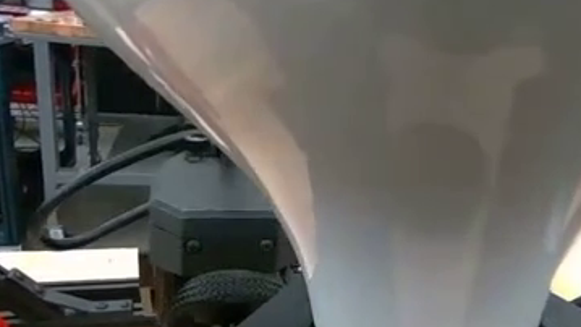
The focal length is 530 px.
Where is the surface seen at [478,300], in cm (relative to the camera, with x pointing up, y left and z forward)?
(-1.6, -2.3, 6.0)

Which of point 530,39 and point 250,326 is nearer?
point 530,39

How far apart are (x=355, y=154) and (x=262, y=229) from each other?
0.175 metres

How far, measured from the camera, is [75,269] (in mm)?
567

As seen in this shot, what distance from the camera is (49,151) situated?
77.53 inches

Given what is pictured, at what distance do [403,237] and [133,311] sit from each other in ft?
1.496

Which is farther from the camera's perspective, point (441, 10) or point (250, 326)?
point (250, 326)

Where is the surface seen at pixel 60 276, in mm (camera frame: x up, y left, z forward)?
(-113, 225, 550)

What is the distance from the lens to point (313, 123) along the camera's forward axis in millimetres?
52

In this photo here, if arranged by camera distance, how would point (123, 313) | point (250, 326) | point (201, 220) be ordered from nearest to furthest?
1. point (250, 326)
2. point (201, 220)
3. point (123, 313)

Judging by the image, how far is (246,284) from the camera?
22.3 centimetres

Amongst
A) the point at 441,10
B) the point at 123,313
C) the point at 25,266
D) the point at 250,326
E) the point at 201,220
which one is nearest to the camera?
the point at 441,10

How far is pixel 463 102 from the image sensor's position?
0.047 meters

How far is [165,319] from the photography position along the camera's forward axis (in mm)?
242

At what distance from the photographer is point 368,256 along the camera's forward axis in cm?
6.0

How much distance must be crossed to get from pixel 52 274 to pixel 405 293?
56.0 cm

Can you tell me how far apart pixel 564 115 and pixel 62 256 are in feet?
2.031

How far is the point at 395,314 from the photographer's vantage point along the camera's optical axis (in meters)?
0.063

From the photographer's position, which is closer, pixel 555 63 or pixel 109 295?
pixel 555 63

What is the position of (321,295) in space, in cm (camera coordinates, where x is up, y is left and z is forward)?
(-1.8, -0.4, 7.0)

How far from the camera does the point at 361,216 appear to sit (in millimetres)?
57

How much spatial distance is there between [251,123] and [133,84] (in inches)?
113.53
